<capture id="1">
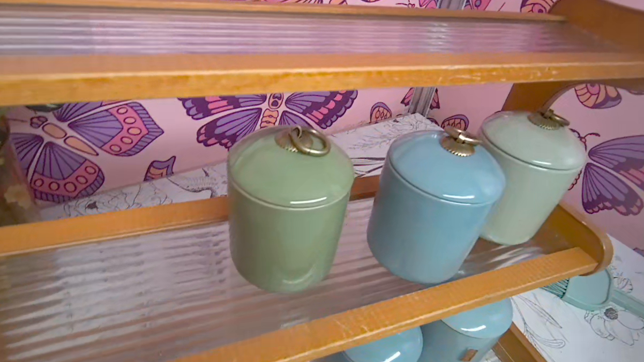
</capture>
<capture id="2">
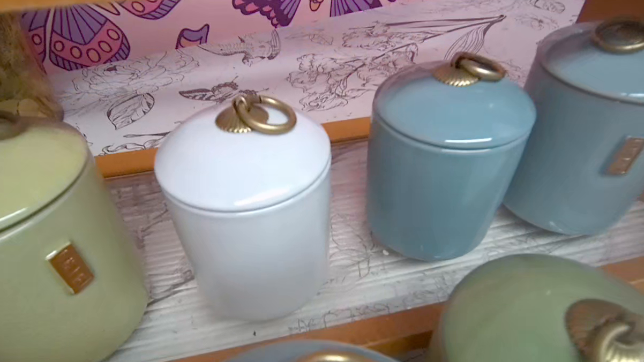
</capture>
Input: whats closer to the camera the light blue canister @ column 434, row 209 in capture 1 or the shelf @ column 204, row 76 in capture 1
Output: the shelf
